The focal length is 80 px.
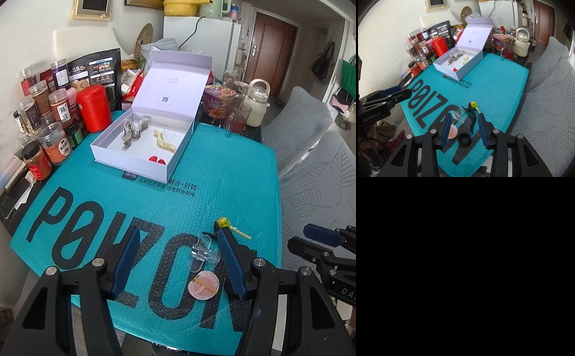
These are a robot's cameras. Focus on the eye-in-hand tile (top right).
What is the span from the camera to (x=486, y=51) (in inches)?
21.55

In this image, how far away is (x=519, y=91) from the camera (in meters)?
0.298

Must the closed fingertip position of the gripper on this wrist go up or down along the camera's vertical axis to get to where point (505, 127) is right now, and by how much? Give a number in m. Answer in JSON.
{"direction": "down", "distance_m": 0.080}

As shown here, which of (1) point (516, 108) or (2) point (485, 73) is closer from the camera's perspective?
(1) point (516, 108)

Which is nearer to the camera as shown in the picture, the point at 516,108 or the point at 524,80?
the point at 516,108

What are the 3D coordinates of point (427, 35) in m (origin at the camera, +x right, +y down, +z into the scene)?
(-0.301, -0.460, 0.508)

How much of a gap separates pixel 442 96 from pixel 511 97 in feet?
0.986

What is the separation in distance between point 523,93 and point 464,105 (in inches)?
16.40

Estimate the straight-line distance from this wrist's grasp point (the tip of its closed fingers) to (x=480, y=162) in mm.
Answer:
196

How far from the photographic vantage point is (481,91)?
0.352 meters

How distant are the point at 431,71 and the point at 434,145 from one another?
0.551 metres

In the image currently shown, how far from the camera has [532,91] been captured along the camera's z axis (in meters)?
0.369

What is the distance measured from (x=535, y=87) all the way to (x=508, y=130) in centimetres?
38.7

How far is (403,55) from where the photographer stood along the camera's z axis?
0.530 meters

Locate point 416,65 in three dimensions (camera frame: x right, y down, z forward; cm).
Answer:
(-36.1, -20.3, 51.9)

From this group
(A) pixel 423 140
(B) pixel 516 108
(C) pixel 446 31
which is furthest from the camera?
(C) pixel 446 31

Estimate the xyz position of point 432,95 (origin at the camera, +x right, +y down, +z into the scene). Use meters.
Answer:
(-0.163, 0.011, 0.403)

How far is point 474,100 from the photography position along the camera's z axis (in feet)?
1.098

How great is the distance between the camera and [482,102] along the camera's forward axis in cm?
32.0

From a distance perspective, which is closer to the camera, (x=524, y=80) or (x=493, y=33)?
(x=524, y=80)

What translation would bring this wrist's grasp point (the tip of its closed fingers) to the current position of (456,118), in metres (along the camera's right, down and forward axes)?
(-0.033, 0.060, 0.172)

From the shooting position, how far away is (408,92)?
0.439 feet

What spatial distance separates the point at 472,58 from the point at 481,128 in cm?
39.4

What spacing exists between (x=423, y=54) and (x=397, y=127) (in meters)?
0.824

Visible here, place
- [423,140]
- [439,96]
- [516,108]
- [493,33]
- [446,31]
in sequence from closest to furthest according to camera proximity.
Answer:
[423,140]
[516,108]
[439,96]
[446,31]
[493,33]

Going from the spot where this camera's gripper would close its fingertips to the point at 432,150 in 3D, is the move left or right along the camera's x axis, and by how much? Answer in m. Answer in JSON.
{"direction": "left", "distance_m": 0.026}

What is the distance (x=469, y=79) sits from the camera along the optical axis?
1.334 feet
